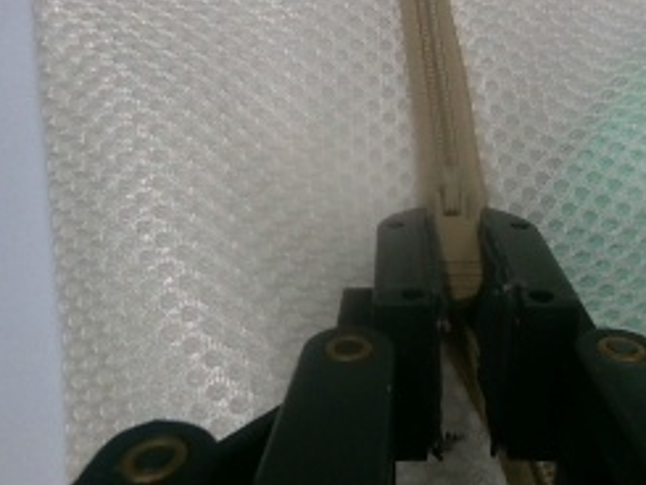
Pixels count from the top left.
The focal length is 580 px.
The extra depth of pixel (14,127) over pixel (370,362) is 6.1 centimeters.
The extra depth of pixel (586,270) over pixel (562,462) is 2.5 centimeters.
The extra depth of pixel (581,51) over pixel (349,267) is 2.4 centimeters.
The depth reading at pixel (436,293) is 7.6 centimeters.
